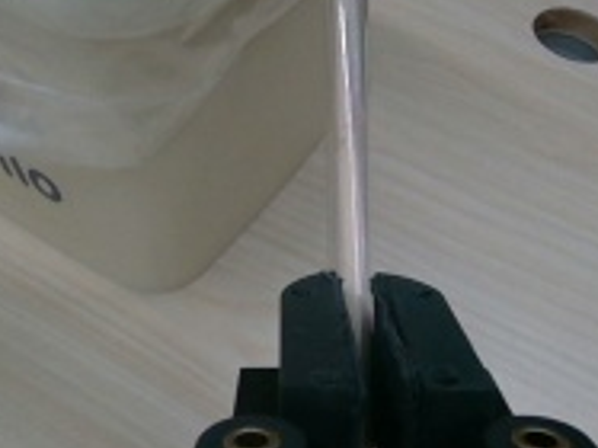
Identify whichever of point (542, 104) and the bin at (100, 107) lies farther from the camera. point (542, 104)
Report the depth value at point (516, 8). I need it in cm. roughly 40.9 centimetres
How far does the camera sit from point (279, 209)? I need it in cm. roughly 30.7 centimetres
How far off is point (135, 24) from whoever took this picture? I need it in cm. roughly 16.7 centimetres
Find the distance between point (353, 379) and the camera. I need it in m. roughly 0.077 metres
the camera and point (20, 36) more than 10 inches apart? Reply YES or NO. NO
